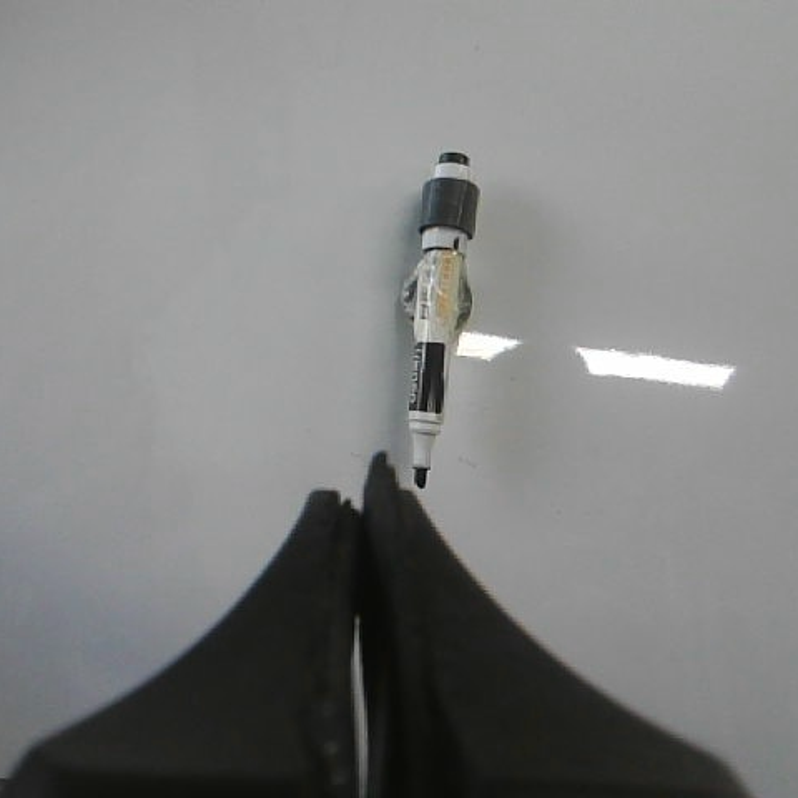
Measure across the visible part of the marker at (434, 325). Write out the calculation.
Physical span ≈ 14.1 cm
Edge pixels: (424, 484), (446, 153)
Span in the image = √((446 - 424)² + (484 - 153)²) = 332 px
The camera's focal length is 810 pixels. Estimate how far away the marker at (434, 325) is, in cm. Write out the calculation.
Depth = focal length · physical span / span in the image = 810 · 14.1 / 332 = 34.4 cm
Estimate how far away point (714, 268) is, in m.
0.357
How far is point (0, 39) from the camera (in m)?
0.389
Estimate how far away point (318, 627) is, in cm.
8.2
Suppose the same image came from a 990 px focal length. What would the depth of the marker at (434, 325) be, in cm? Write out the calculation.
Depth = focal length · physical span / span in the image = 990 · 14.1 / 332 = 42.0 cm
